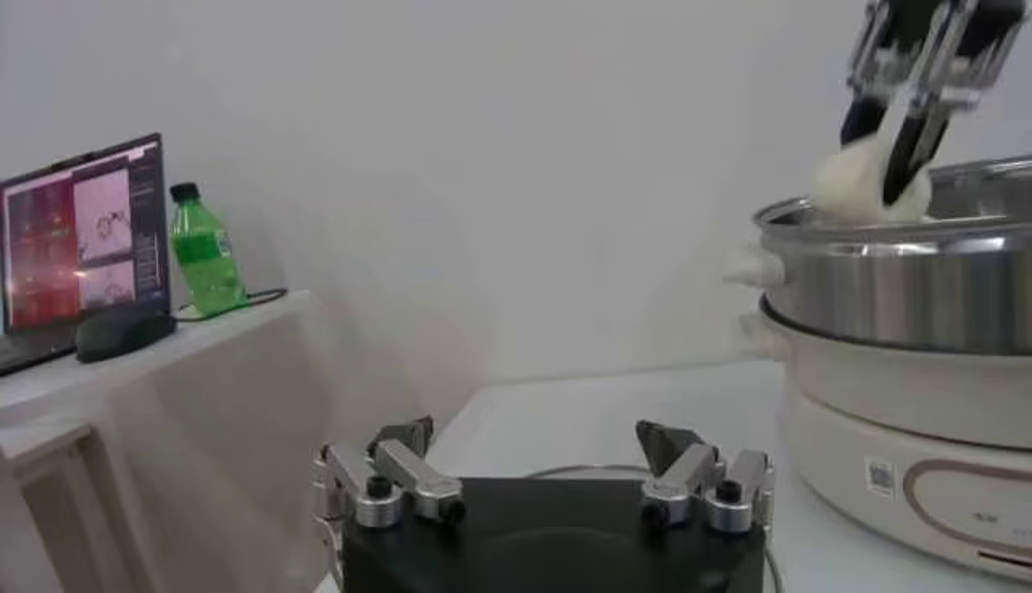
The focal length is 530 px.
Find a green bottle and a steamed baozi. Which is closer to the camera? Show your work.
Green bottle: pixel (207, 250), depth ~ 66.2 cm
Steamed baozi: pixel (855, 182), depth ~ 35.1 cm
Compare the depths: 35.1 < 66.2
Closer: steamed baozi
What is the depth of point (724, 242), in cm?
67.9
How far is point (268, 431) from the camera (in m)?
1.02
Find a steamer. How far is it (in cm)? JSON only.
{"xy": [903, 290], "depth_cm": 30.0}
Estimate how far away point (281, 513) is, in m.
1.07
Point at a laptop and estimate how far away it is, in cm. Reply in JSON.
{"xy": [81, 224], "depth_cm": 80.1}
